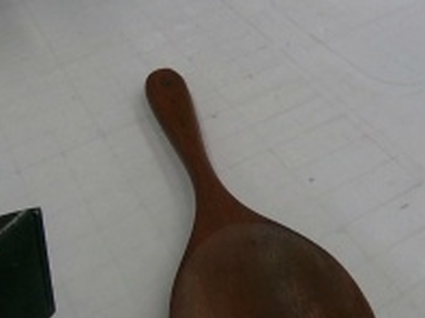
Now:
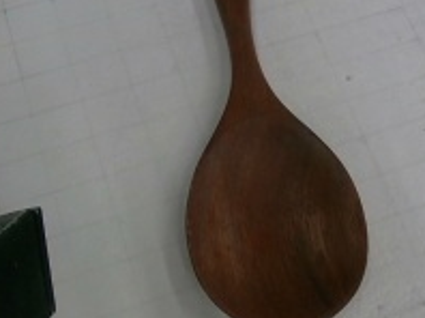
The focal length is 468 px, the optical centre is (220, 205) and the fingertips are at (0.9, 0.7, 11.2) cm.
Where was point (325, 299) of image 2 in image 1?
out of view
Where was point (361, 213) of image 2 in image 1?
[363, 298]
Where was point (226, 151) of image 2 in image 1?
[201, 265]
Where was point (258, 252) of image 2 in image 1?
out of view
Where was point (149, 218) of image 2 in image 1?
out of view
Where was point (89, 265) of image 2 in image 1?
out of view
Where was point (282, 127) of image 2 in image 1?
[255, 230]
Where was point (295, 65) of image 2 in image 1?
[256, 179]
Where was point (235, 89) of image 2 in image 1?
[200, 206]
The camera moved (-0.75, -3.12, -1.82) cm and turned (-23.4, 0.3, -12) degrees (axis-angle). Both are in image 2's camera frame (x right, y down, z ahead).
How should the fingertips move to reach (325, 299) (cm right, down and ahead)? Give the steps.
In image 1: out of view, so can't triangulate
Estimated depth ≈ 18.4 cm
Right of the camera = (x - centre x) × depth / focal length = (325 - 220) × 18.4 / 468 = 4.1 cm
Down from the camera = (y - centre y) × depth / focal length = (299 - 205) × 18.4 / 468 = 3.7 cm
Offset = (right, down, depth) - fingertips = (4.1, 3.7, 18.4) - (0.9, 0.7, 11.2) = (3.2, 3.0, 7.2) cm
Between the fingers? no
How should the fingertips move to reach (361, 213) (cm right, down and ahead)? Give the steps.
In image 1: (363, 298)
Lens distortion: small
Without the rotation = (363, 298) rotated by (23.4, -0.3, 12) degrees = (357, 133)
Shift in y = 133 - 213 = -80 px
Pixels from centre = 133 - 205 = -72 px
Depth = (focal length × move down - pixels from centre × move ahead) / shift = (468 × (-3.12) - (-72) × (-1.82)) / (-80) = (-1460.16 - 131.04) / (-80) = -1591.2 / (-80) = 19.9 cm
Right of the camera = (x - centre x) × depth / focal length = (361 - 220) × 19.9 / 468 = 6.0 cm
Down from the camera = (y - centre y) × depth / focal length = (213 - 205) × 19.9 / 468 = 0.3 cm
Offset = (right, down, depth) - fingertips = (6.0, 0.3, 19.9) - (0.9, 0.7, 11.2) = (5.1, -0.4, 8.7) cm
Between the fingers? no
